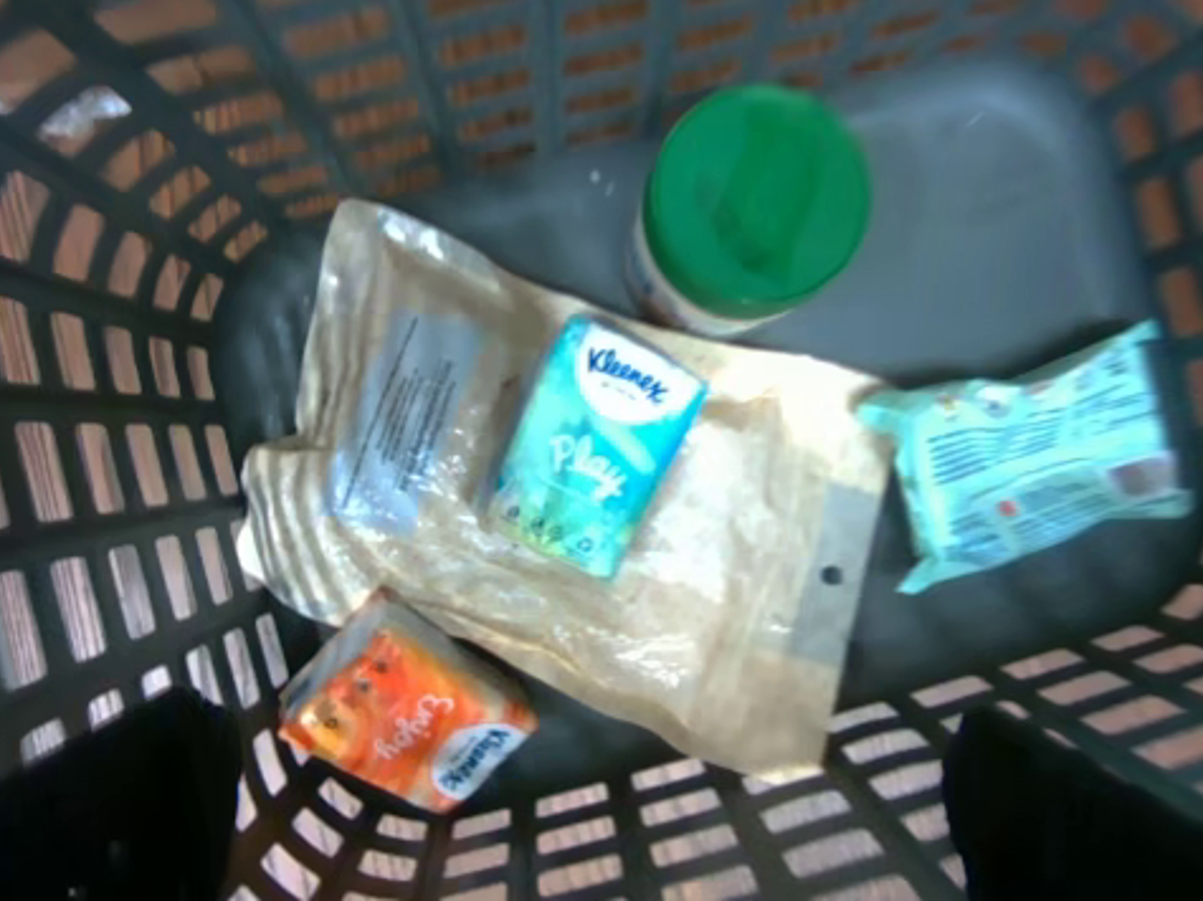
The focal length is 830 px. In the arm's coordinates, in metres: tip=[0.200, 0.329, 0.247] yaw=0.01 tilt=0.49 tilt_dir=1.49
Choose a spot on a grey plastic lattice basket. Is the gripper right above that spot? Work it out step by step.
Grey plastic lattice basket: pixel (26, 272)
Spot straight below the gripper: (549, 563)
Error right in the image ≈ -0.136 m
Error up in the image ≈ 0.081 m
Image right, in the arm's axes = (cos(yaw), sin(yaw)) = (cos(0.01), sin(0.01)) = (1.000, 0.010)
Image up, in the arm's axes = (-sin(yaw), cos(yaw)) = (-0.010, 1.000)
Move = error right * image right + error up * image up = -0.136 * (1.000, 0.010) + 0.081 * (-0.010, 1.000) = (-0.137, 0.080) m
New position = tip + move = (0.200, 0.329) + (-0.137, 0.080) = (0.063, 0.409) m
Length of the move = sqrt((-0.137)^2 + 0.080^2) = 0.159 m
Lined up (within 0.02 m)? 0.159 >= 0.02, so no
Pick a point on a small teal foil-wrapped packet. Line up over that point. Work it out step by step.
Small teal foil-wrapped packet: pixel (616, 398)
Spot straight below the gripper: (549, 563)
Error right in the image ≈ 0.020 m
Error up in the image ≈ 0.056 m
Image right, in the arm's axes = (cos(yaw), sin(yaw)) = (cos(0.01), sin(0.01)) = (1.000, 0.010)
Image up, in the arm's axes = (-sin(yaw), cos(yaw)) = (-0.010, 1.000)
Move = error right * image right + error up * image up = 0.020 * (1.000, 0.010) + 0.056 * (-0.010, 1.000) = (0.019, 0.056) m
New position = tip + move = (0.200, 0.329) + (0.019, 0.056) = (0.219, 0.385) m
Length of the move = sqrt(0.019^2 + 0.056^2) = 0.059 m
Already lined up (within 0.02 m)? 0.059 >= 0.02, so no
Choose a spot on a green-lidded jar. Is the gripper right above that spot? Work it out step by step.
Green-lidded jar: pixel (758, 201)
Spot straight below the gripper: (549, 563)
Error right in the image ≈ 0.058 m
Error up in the image ≈ 0.111 m
Image right, in the arm's axes = (cos(yaw), sin(yaw)) = (cos(0.01), sin(0.01)) = (1.000, 0.010)
Image up, in the arm's axes = (-sin(yaw), cos(yaw)) = (-0.010, 1.000)
Move = error right * image right + error up * image up = 0.058 * (1.000, 0.010) + 0.111 * (-0.010, 1.000) = (0.057, 0.112) m
New position = tip + move = (0.200, 0.329) + (0.057, 0.112) = (0.257, 0.441) m
Length of the move = sqrt(0.057^2 + 0.112^2) = 0.126 m
Lined up (within 0.02 m)? 0.126 >= 0.02, so no
